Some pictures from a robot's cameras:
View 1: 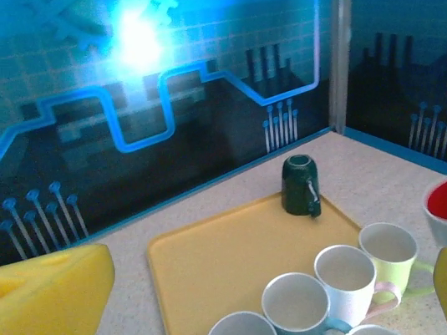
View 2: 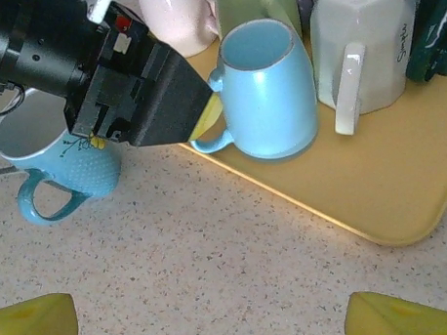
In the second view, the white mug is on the right.
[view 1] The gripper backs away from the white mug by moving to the left.
